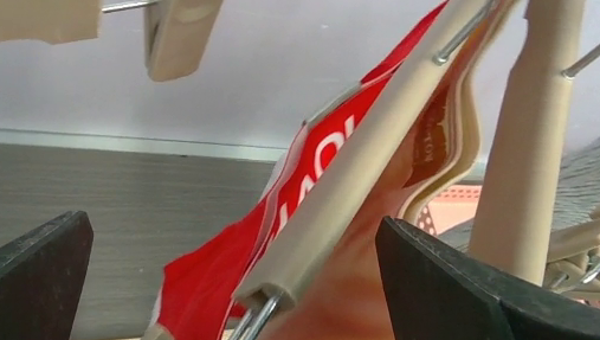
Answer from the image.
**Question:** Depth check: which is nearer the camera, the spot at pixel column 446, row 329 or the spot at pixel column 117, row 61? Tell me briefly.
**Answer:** Looks like the spot at pixel column 446, row 329.

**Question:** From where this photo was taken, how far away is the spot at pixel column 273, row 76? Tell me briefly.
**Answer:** It's roughly 0.610 metres from the lens.

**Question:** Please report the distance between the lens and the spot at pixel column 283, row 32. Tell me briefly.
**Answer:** The camera is 0.549 metres from the spot at pixel column 283, row 32.

